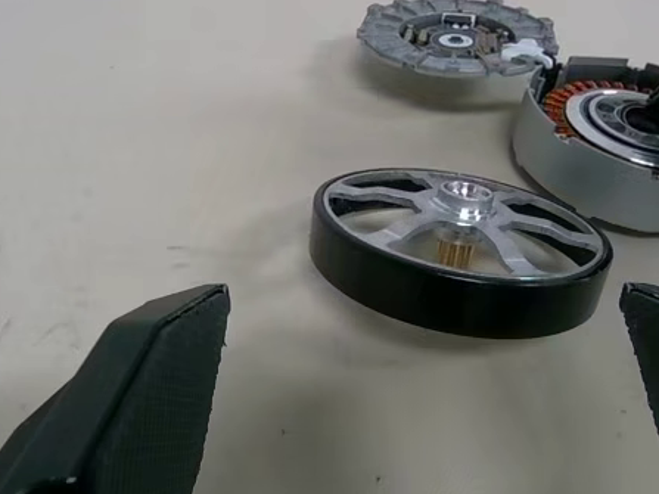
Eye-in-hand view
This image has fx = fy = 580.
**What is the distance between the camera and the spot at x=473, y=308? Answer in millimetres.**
I'd say 128 mm.

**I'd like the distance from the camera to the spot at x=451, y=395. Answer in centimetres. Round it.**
15 cm or so.

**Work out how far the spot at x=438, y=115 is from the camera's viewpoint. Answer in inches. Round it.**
The spot at x=438, y=115 sits about 10 in away.

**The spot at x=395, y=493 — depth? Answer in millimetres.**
Around 127 mm.

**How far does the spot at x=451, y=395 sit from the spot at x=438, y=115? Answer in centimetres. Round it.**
It comes to 14 cm.

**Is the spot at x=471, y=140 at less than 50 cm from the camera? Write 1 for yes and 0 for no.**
1

